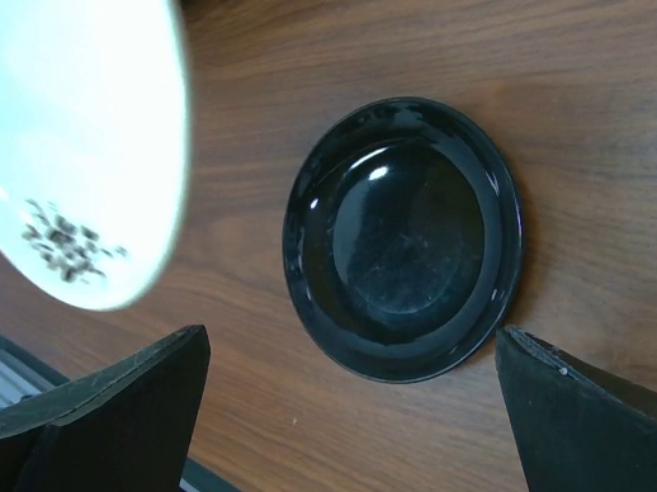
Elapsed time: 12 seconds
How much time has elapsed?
12 seconds have elapsed.
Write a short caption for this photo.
A shiny black plate on a wooden surface, seen from a gripper's camera.
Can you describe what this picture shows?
A glossy black plate sits on a brown wood-grain surface between two dark gripper fingers, with a blurry white dish bearing a dark floral pattern at the upper left.
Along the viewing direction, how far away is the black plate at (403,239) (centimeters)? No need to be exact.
~27 cm
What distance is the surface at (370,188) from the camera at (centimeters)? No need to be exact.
~29 cm
